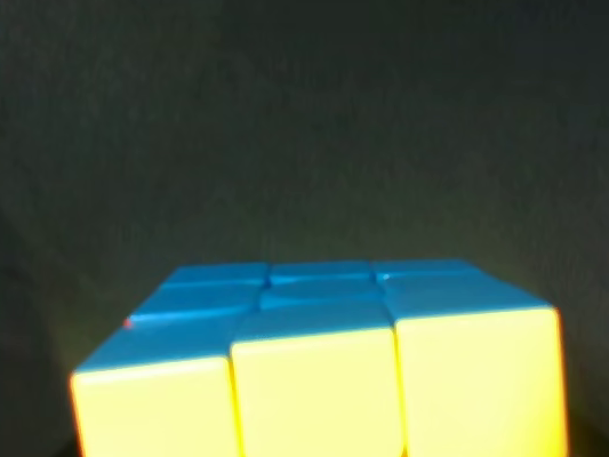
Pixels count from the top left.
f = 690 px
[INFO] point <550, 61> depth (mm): 227
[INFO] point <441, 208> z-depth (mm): 225
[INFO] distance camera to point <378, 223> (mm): 224
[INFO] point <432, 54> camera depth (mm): 225
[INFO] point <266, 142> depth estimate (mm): 221
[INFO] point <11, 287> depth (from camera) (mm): 216
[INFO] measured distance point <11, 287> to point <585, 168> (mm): 186
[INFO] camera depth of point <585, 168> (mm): 228
